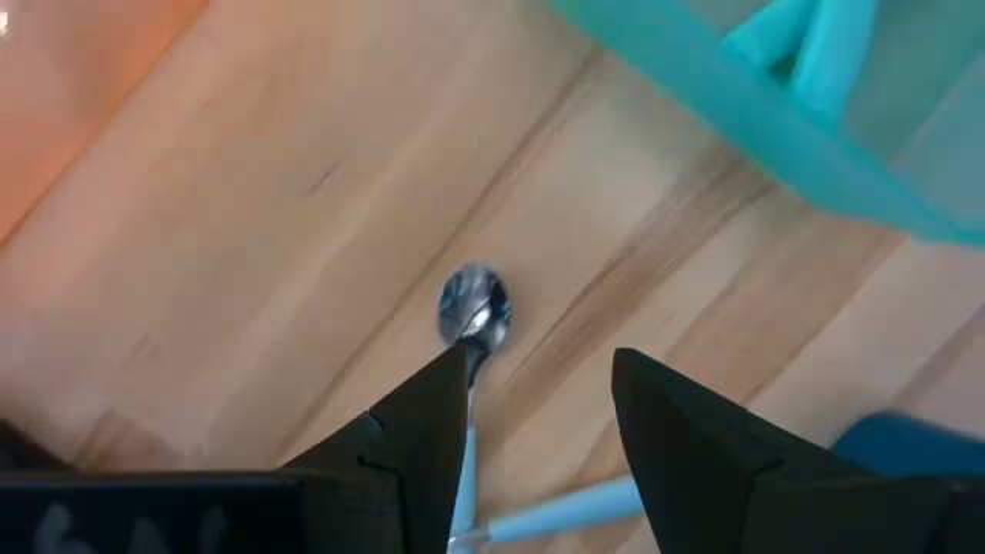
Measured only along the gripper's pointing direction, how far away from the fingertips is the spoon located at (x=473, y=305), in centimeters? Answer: around 8 cm
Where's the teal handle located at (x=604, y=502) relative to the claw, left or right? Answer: right
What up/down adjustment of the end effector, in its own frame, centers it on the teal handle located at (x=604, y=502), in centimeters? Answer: down by 10 cm
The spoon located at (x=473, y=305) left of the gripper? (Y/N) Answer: Y
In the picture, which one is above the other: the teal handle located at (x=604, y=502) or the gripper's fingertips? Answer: the gripper's fingertips
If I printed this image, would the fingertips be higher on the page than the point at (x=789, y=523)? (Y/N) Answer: Y
